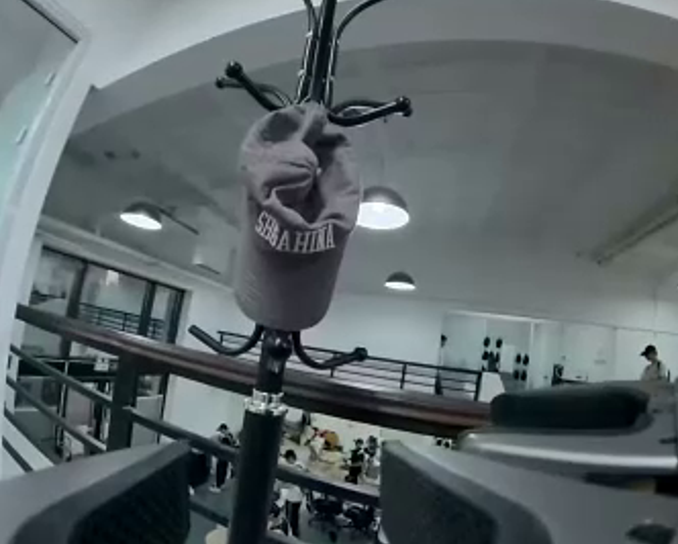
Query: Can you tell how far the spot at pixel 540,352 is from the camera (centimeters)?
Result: roughly 624.7 cm
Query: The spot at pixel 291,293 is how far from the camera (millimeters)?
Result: roughly 317 mm
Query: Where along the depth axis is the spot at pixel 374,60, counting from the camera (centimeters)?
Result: roughly 217.1 cm
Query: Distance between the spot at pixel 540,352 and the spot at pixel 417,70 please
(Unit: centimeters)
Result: roughly 640.7 cm
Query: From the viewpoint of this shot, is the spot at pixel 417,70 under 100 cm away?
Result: no
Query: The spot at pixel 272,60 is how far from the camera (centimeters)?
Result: roughly 111.4 cm
